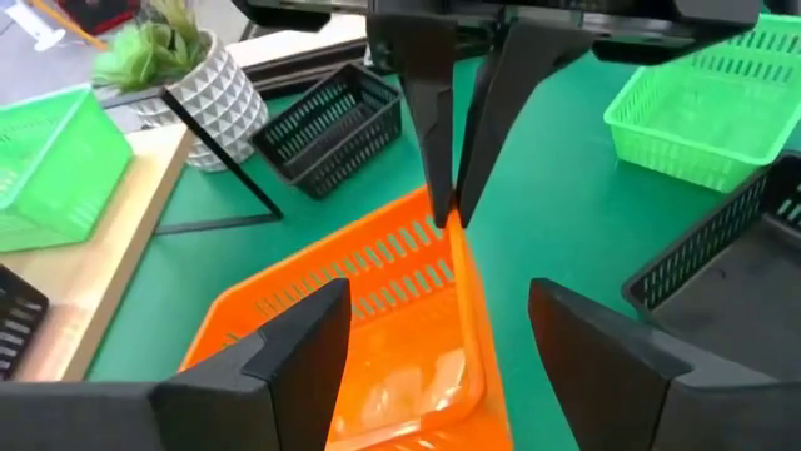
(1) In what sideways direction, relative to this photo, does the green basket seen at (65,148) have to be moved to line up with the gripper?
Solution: Right.
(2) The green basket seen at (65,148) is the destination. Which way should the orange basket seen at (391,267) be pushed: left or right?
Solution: Left.
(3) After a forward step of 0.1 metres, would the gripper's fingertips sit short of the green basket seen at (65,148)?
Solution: Yes.
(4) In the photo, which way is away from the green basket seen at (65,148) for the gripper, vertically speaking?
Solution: Down.
